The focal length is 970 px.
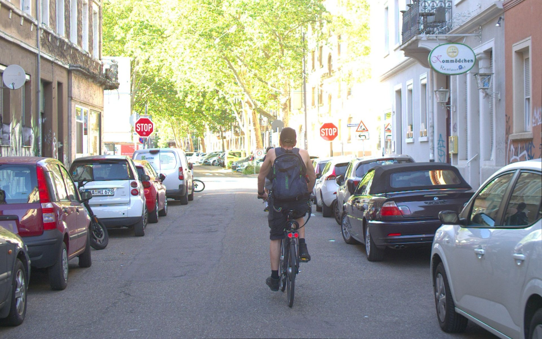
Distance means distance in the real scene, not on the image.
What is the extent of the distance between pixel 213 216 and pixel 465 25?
7.52 m

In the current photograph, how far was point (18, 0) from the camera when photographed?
25757 millimetres

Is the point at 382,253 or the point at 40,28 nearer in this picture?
the point at 382,253

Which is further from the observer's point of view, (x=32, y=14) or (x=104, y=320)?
(x=32, y=14)

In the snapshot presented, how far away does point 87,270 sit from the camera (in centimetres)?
1307

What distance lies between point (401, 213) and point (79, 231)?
433 cm

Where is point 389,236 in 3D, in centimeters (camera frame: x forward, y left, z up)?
(1305, -162, -95)

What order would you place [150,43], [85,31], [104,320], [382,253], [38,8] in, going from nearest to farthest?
[104,320] → [382,253] → [38,8] → [85,31] → [150,43]

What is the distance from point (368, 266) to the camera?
1335cm

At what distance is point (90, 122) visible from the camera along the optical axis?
36154 mm

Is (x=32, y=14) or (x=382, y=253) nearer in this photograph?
(x=382, y=253)

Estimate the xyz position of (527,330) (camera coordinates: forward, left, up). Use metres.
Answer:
(6.23, -1.66, -1.05)

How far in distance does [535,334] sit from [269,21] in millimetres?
57009

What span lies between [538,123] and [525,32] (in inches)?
74.4

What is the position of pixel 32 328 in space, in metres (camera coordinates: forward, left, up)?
(8.71, 2.13, -1.45)

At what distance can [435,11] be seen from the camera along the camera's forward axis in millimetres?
31061

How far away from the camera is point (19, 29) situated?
25.8 meters

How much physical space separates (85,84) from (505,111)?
17874 mm

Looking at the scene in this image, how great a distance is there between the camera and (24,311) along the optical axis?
863 cm

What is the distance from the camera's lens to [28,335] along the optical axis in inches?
327

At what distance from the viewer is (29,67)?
2435 centimetres

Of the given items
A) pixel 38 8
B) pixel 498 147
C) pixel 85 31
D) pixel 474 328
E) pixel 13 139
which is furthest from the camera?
pixel 85 31

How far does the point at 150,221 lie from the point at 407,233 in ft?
21.5
